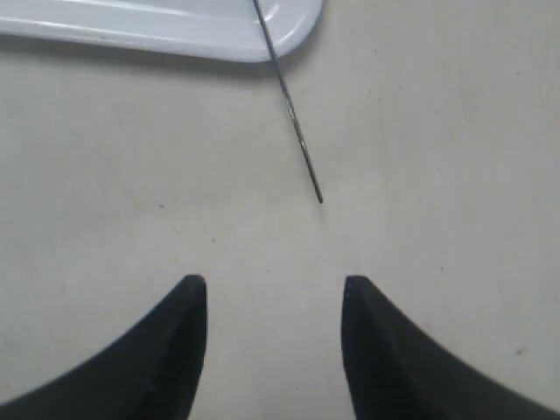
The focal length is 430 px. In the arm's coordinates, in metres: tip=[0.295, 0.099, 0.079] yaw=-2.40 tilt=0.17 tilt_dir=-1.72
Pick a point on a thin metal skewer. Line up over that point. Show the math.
Thin metal skewer: at (308, 159)
Where the gripper would land: (248, 208)
Gap right in the image: about 0.029 m
Gap up in the image: about 0.025 m
Image right, in the arm's axes = (cos(yaw), sin(yaw)) = (cos(-2.40), sin(-2.40)) = (-0.737, -0.675)
Image up, in the arm's axes = (-sin(yaw), cos(yaw)) = (0.675, -0.737)
Move = gap right * image right + gap up * image up = 0.029 * (-0.737, -0.675) + 0.025 * (0.675, -0.737) = (-0.004, -0.038) m
Target = tip + move = (0.295, 0.099) + (-0.004, -0.038) = (0.291, 0.061) m
Length of the move = sqrt((-0.004)^2 + (-0.038)^2) = 0.038 m
Lined up before moving (within 0.02 m)? 0.038 >= 0.02, so no
